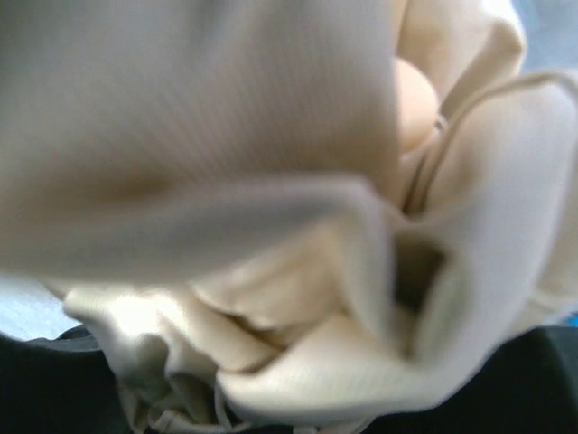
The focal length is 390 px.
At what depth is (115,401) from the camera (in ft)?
0.192

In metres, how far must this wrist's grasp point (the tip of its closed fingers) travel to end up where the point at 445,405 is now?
0.101

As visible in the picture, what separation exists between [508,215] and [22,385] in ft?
0.214

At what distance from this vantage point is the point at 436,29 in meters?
0.120

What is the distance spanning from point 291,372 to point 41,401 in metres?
0.033

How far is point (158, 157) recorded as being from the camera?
61mm

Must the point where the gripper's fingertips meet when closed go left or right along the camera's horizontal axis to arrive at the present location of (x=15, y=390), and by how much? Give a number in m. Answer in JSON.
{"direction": "left", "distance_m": 0.022}

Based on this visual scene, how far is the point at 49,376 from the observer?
0.044 m

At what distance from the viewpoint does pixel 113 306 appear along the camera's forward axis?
67 millimetres

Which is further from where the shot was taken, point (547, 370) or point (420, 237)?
point (420, 237)

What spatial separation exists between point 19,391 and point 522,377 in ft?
0.161

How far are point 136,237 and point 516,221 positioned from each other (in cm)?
5.8

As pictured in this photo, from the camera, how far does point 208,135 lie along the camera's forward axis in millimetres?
62

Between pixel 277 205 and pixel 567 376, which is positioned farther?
pixel 277 205

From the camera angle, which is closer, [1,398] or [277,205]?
[1,398]

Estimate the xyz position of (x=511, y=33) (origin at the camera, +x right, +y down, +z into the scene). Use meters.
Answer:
(0.068, -0.056, 0.120)

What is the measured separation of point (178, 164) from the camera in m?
0.062

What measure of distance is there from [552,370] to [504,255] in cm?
2.8

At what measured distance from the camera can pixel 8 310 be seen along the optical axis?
0.229 m

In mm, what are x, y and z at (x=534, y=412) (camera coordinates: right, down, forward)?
(22, 17, 34)

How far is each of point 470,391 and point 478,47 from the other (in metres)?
0.111

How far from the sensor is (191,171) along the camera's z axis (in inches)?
2.44

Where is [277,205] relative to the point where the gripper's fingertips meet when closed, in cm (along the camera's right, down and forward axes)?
(0.4, -1.9, -9.0)

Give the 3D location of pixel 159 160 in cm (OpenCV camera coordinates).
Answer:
(-2.1, -0.9, 6.1)
